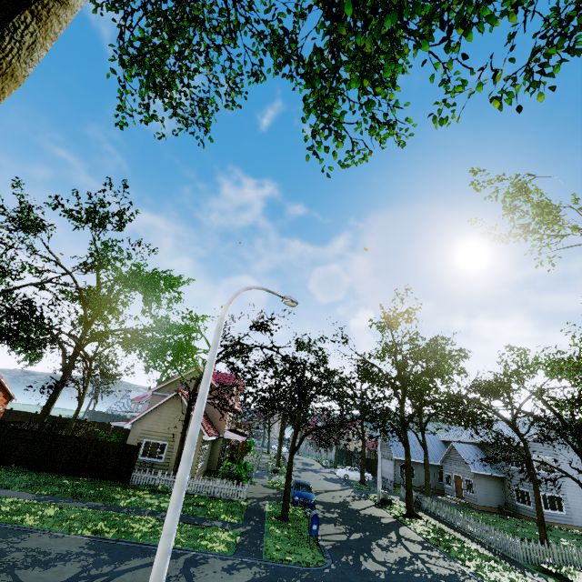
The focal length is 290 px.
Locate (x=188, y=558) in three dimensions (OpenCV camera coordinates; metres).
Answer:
(-3.93, 10.30, 11.19)

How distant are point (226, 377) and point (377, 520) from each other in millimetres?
18632

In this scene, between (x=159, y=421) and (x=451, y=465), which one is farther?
(x=451, y=465)

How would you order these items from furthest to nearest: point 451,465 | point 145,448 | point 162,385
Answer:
point 451,465 > point 162,385 > point 145,448

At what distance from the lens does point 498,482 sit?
29766 millimetres

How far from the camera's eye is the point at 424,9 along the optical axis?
4.97 metres

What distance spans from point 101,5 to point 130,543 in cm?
2292

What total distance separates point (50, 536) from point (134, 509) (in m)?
4.51

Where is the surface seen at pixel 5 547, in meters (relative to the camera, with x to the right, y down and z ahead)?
(-9.91, 8.90, 10.09)

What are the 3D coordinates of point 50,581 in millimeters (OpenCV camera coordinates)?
(-7110, 8588, 8602)

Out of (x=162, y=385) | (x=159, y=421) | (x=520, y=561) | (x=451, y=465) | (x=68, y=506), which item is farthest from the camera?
(x=451, y=465)

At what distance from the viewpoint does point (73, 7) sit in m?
5.80

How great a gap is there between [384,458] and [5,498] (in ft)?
133

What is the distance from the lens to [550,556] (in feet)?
57.1

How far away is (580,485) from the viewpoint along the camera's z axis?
1616cm

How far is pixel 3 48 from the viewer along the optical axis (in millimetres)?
4523

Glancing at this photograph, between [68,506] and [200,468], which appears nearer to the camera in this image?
[68,506]

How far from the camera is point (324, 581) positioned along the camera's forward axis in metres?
10.9

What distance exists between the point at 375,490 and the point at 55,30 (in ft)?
133

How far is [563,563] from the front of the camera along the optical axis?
16625 mm

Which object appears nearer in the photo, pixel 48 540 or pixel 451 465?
pixel 48 540

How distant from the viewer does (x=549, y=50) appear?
4.64 meters

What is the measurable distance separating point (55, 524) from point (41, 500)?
11.9 feet
